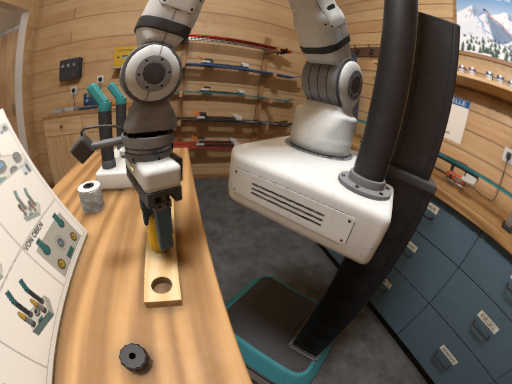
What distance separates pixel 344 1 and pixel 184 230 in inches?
107.12

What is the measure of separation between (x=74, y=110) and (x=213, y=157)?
1645mm

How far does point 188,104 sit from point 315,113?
1.966 meters

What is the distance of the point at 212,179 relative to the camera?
97.43 inches

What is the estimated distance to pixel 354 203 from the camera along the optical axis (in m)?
0.252

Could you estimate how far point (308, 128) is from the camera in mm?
415

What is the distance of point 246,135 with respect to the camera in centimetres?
242.4

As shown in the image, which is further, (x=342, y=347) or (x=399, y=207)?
(x=342, y=347)

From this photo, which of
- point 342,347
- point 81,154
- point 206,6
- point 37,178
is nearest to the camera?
point 81,154

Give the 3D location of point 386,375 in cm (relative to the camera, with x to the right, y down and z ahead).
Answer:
(68.8, 96.8, 67.0)

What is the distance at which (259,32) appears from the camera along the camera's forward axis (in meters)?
1.863

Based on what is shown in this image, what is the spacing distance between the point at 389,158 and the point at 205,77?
2.161 meters

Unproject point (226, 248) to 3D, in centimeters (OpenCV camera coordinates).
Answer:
(-21.3, 40.7, 149.0)

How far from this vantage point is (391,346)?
0.830 m

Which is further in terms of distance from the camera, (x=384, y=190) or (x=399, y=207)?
(x=399, y=207)

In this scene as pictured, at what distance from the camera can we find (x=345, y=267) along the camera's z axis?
0.436m

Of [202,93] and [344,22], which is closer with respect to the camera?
[344,22]

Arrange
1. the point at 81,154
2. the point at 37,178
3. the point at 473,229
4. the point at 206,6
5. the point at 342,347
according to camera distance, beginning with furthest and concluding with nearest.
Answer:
the point at 206,6 → the point at 342,347 → the point at 473,229 → the point at 37,178 → the point at 81,154

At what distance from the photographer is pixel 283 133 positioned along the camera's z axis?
8.435ft

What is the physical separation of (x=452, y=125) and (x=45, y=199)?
185.2 cm

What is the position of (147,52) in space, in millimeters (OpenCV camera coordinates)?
(-111, -142, 165)

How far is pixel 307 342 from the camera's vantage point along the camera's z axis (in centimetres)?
59.5

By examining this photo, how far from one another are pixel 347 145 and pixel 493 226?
0.717m
